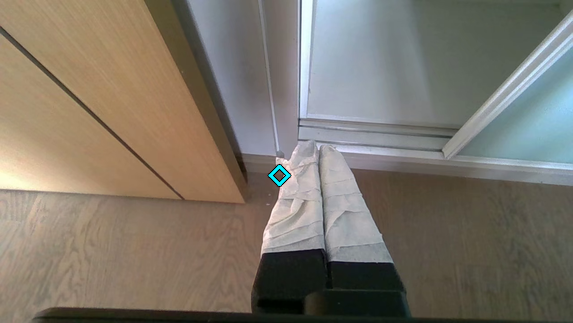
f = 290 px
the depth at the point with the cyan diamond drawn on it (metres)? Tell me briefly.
Roughly 0.746 m from the viewpoint.

